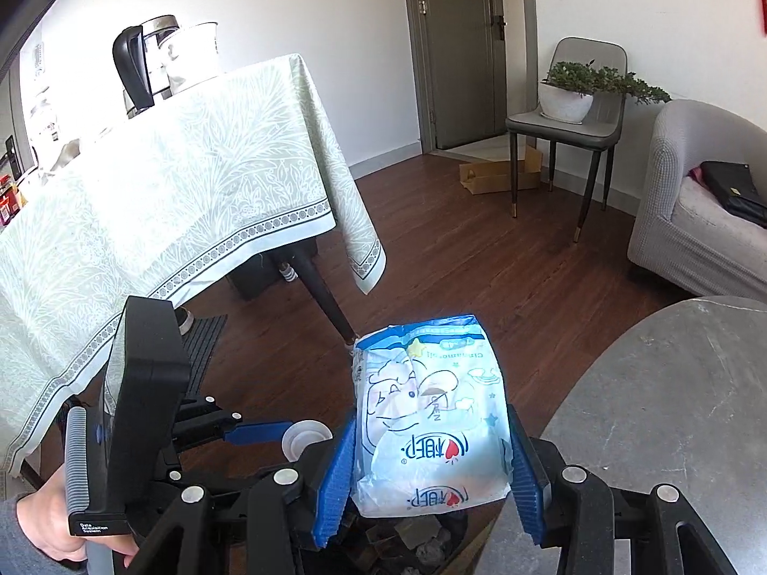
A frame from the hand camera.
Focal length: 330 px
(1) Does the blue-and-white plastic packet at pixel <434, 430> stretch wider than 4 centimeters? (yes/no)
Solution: yes
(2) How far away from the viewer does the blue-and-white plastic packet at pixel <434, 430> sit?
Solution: 10.4 centimeters
